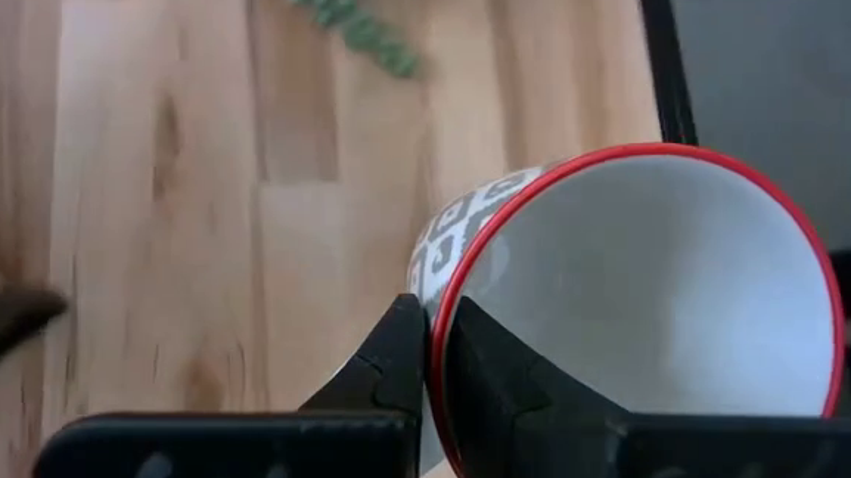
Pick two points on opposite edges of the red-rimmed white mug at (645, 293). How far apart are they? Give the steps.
Physical size ~ 8.0 cm
Edges: (432, 328), (829, 263)
Apparent size = sqrt((829 - 432)**2 + (328 - 263)**2) = 402 px
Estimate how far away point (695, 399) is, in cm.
11.3
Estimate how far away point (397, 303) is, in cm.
10.3
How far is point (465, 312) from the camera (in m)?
0.093
